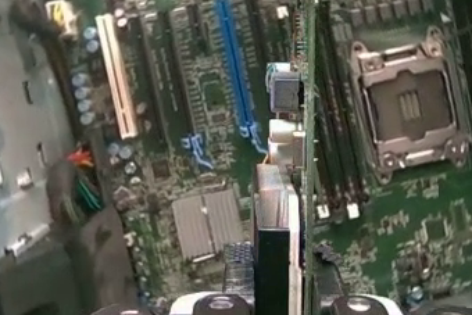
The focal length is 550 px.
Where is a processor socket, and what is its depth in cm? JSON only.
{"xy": [404, 99], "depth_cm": 38.8}
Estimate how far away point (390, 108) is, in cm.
38.8
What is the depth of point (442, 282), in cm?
39.4
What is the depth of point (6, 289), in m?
0.244
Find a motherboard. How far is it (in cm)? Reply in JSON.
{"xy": [436, 193], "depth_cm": 39.3}
